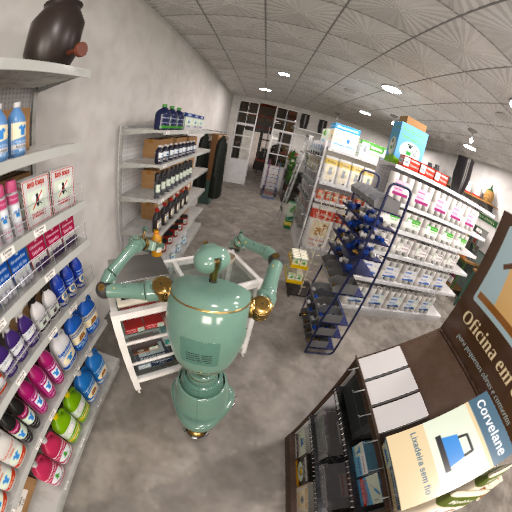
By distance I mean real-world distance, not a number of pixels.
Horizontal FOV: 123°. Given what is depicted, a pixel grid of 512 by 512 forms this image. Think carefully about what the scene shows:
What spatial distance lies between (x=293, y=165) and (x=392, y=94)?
444.2cm

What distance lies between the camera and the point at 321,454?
941 millimetres

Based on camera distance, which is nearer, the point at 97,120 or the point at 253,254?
the point at 97,120

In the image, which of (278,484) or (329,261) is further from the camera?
(329,261)

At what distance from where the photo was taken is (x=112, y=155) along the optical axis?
1726 millimetres

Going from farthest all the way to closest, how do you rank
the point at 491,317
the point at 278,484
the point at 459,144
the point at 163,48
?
the point at 459,144
the point at 163,48
the point at 278,484
the point at 491,317

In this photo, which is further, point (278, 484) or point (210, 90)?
point (210, 90)

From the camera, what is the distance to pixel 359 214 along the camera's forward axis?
68.63 inches

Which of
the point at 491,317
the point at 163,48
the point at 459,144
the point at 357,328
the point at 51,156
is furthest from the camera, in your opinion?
the point at 459,144

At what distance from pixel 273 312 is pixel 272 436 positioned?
1491 millimetres

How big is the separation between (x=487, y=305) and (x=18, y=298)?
6.120 feet

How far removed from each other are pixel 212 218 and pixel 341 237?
3.390 m

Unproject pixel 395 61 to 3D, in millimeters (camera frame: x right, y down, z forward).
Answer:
(1434, -1999, 1565)

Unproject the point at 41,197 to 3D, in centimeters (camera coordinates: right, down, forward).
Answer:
(-89.3, -24.4, 68.6)

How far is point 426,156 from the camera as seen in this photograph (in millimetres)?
5660

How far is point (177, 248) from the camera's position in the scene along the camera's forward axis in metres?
3.154

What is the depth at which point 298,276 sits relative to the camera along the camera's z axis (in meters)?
2.949

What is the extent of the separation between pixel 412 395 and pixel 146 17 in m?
3.203

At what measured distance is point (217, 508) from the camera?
89.5 centimetres

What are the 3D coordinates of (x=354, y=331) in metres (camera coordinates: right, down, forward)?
(1.225, 0.939, 2.691)

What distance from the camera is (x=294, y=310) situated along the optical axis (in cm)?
286.8

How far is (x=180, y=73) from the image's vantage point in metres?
2.457

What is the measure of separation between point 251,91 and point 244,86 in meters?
0.620
